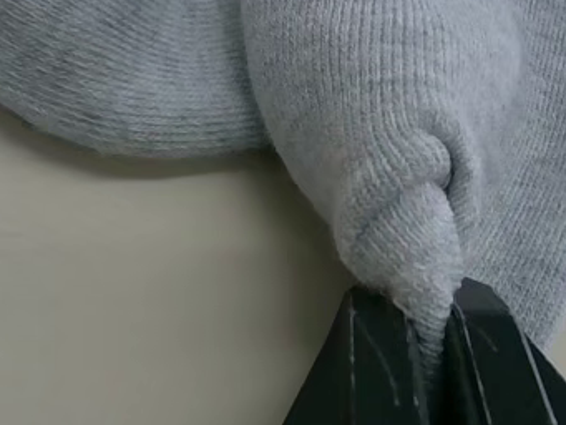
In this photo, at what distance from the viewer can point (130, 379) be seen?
3.55 inches

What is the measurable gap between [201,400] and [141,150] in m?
0.04

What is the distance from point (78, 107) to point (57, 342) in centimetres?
3.3

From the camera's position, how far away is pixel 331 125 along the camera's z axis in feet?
0.29

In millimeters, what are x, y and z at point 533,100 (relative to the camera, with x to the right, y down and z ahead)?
(43, -19, 109)

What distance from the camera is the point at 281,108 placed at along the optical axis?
94 mm

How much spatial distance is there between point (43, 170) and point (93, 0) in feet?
0.08

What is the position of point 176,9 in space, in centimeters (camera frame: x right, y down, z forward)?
(-1.6, -3.1, 10.0)

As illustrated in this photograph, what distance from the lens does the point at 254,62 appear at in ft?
0.32

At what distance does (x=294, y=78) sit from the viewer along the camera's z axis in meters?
0.09

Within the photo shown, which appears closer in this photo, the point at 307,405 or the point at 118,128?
the point at 307,405

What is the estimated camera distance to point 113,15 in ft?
0.31

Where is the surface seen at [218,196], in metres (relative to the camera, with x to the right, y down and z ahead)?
(-0.010, -0.002, 0.099)

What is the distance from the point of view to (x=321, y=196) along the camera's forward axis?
88mm

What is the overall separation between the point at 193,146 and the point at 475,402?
5.7 centimetres

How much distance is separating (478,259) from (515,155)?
0.02 metres

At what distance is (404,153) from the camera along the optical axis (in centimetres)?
8.1

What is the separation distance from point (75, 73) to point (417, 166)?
0.162 ft

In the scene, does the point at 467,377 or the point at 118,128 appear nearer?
the point at 467,377

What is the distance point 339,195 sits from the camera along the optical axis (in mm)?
82
